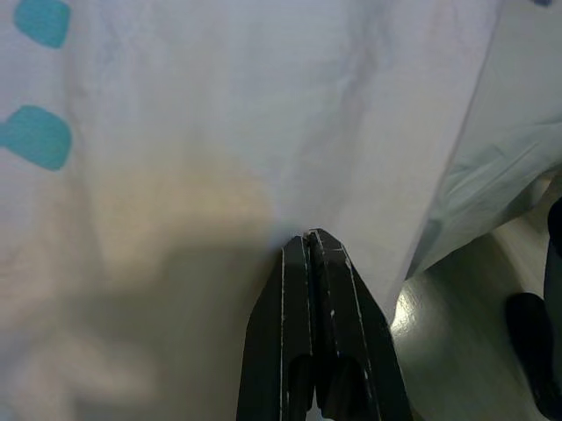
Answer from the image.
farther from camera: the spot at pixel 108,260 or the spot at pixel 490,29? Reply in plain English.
Farther: the spot at pixel 490,29

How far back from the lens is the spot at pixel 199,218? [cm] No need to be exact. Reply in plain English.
I'd say 11 cm.

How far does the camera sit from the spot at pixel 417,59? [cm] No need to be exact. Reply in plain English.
I'd say 12 cm.

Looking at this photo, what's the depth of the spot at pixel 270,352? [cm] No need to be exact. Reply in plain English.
7 cm, roughly.

